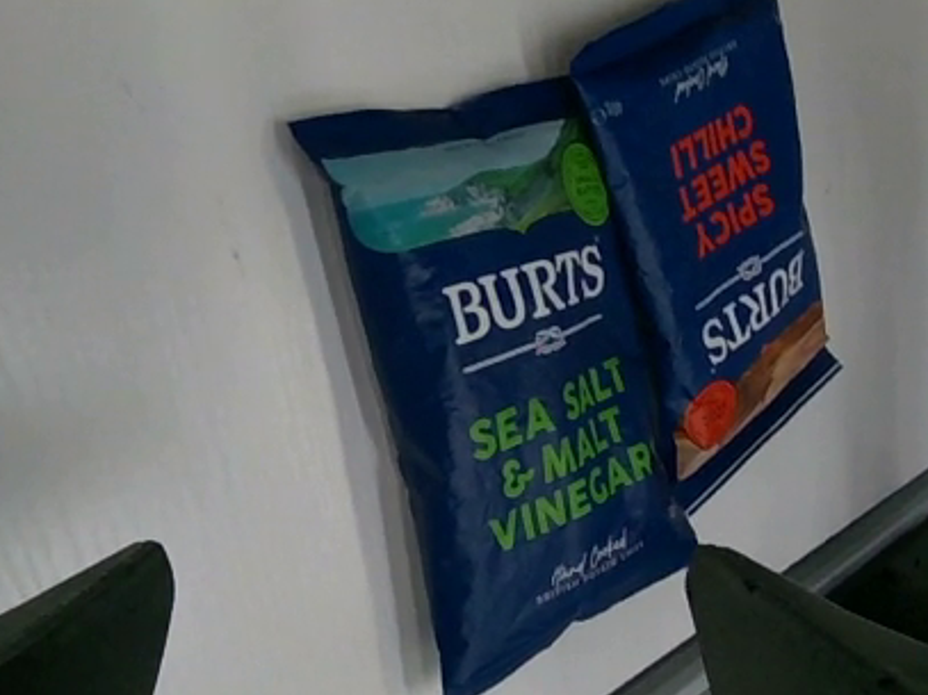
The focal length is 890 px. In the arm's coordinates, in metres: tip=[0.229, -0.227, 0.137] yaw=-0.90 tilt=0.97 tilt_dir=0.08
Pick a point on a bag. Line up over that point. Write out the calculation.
Bag: at (479, 240)
Spot straight below the gripper: (150, 478)
Offset right in the picture ≈ 0.096 m
Offset up in the picture ≈ 0.072 m
Picture right, in the arm's axes = (cos(yaw), sin(yaw)) = (cos(-0.90), sin(-0.90)) = (0.622, -0.783)
Picture up, in the arm's axes = (-sin(yaw), cos(yaw)) = (0.783, 0.622)
Move = offset right * picture right + offset up * picture up = 0.096 * (0.622, -0.783) + 0.072 * (0.783, 0.622) = (0.116, -0.030) m
Goal = tip + move = (0.229, -0.227) + (0.116, -0.030) = (0.345, -0.257) m
Length of the move = sqrt(0.116^2 + (-0.030)^2) = 0.120 m
Already lined up (within 0.02 m)? 0.120 >= 0.02, so no
